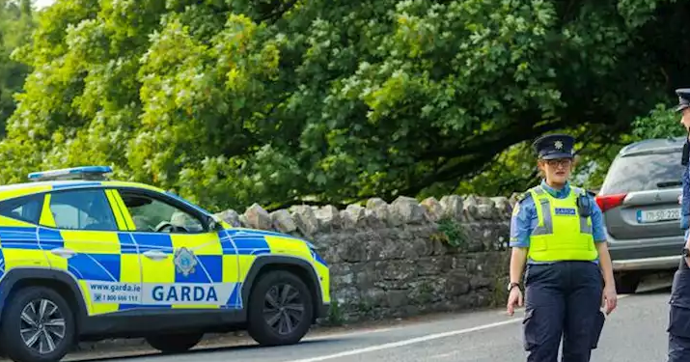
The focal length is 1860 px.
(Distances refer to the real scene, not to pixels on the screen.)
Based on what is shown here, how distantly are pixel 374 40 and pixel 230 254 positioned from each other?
38.5 ft

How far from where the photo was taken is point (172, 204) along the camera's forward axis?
16.6 m

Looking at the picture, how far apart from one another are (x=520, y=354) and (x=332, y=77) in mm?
14887

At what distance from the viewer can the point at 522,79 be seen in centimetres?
2680

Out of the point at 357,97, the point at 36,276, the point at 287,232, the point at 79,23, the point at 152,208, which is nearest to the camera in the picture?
the point at 36,276

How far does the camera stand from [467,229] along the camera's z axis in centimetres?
2171

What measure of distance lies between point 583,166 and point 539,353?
21.7 m

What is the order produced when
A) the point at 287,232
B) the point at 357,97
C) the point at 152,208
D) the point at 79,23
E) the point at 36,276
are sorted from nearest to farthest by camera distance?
the point at 36,276 → the point at 287,232 → the point at 152,208 → the point at 357,97 → the point at 79,23

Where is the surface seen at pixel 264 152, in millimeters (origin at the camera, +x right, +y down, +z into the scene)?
(-1213, -439, 28272)

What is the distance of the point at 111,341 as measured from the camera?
17738 mm

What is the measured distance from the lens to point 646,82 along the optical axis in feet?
97.6

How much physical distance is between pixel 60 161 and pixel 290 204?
16.4 ft

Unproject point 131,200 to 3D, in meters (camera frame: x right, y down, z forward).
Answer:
(-1.91, 0.17, 16.80)

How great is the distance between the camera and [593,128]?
1292 inches

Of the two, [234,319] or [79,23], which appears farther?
[79,23]

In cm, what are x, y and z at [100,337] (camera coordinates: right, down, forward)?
(-209, 134, 1602)

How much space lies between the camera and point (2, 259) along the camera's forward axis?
15179 mm

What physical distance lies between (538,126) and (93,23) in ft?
26.0

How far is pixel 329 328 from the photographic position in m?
19.8

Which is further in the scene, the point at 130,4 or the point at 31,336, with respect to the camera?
the point at 130,4

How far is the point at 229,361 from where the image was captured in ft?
50.5

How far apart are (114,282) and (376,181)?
43.8 feet

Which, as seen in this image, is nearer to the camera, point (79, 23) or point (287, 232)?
point (287, 232)
